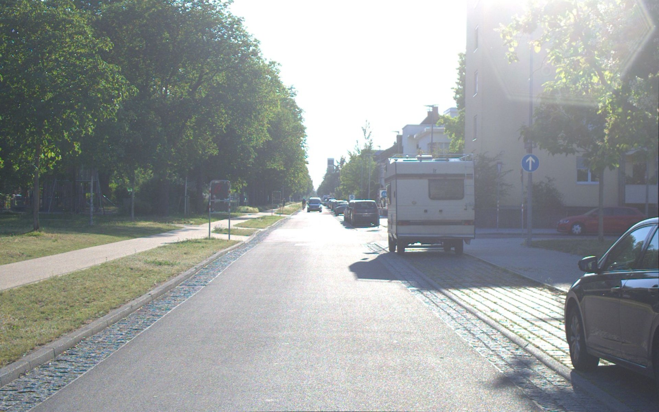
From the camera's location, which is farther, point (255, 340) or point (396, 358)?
point (255, 340)

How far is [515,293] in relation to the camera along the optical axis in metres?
20.5

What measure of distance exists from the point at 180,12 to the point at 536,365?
5336cm

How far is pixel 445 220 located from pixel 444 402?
898 inches

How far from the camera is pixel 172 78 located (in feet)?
201

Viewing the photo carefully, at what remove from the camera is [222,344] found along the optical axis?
12.7m

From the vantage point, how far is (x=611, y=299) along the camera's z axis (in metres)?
9.77

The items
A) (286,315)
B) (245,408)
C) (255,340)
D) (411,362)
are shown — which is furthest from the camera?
(286,315)

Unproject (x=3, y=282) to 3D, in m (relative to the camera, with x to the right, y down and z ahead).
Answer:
(-5.29, 1.30, 19.20)

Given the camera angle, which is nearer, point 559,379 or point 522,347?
point 559,379

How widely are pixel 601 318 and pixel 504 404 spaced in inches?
52.2

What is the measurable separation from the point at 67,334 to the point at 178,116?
4856 centimetres

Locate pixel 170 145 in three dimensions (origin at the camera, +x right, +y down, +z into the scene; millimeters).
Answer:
(-7604, -2710, 57065)

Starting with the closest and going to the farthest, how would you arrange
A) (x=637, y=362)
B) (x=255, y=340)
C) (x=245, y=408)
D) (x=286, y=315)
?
(x=245, y=408)
(x=637, y=362)
(x=255, y=340)
(x=286, y=315)

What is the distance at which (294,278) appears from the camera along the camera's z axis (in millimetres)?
23741

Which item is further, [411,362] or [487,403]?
[411,362]

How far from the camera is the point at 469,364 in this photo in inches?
450

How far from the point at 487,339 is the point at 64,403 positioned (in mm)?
6141

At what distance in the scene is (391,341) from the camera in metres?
12.8

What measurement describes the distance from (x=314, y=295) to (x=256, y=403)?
10.7 meters

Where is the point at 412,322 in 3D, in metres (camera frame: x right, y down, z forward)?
(1.11, 1.56, 15.34)

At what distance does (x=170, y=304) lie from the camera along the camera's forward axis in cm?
1816

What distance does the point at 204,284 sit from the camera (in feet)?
72.9
